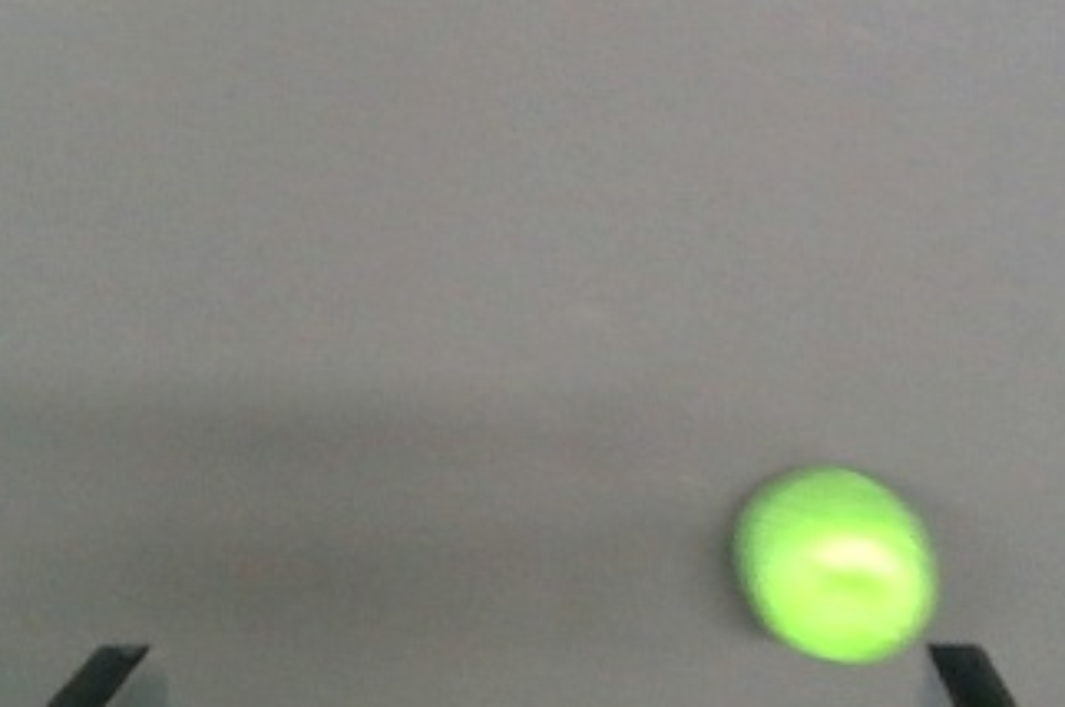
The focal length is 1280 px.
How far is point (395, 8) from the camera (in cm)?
53.4
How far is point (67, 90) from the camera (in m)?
0.54
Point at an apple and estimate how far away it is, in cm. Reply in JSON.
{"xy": [835, 559], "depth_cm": 50.4}
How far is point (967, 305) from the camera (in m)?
0.55
